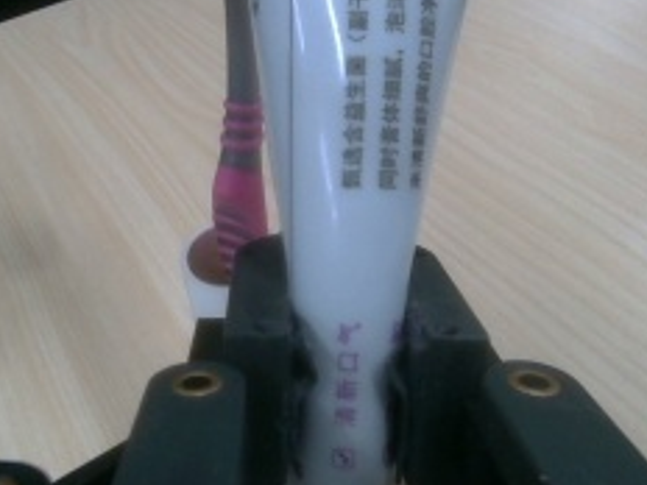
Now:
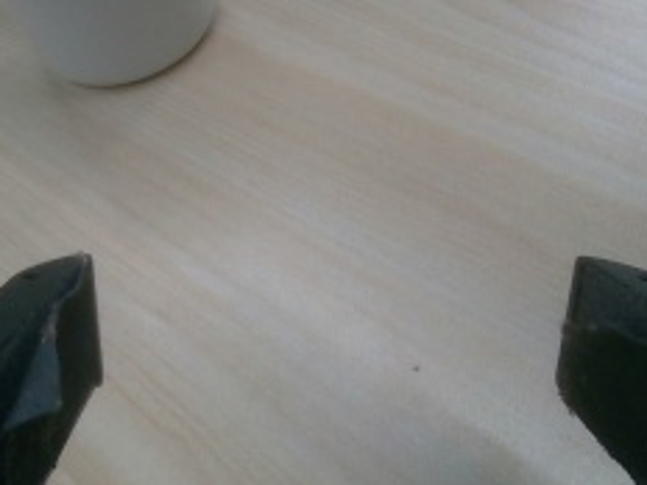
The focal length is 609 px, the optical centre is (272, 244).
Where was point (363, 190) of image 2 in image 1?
out of view
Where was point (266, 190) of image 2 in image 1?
out of view
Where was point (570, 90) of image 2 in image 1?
out of view
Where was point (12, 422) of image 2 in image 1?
on the gripper
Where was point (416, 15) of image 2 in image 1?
out of view
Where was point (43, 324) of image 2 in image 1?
on the gripper
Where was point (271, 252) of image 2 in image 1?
out of view
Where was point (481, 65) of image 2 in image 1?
out of view
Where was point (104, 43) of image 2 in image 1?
out of view
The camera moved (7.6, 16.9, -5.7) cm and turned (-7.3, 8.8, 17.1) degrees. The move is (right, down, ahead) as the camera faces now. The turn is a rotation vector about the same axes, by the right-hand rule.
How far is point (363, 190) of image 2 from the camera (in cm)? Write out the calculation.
In image 1: out of view, so can't triangulate
Estimated depth ~ 17.8 cm
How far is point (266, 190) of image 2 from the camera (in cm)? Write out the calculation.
In image 1: out of view, so can't triangulate
Estimated depth ~ 18.4 cm
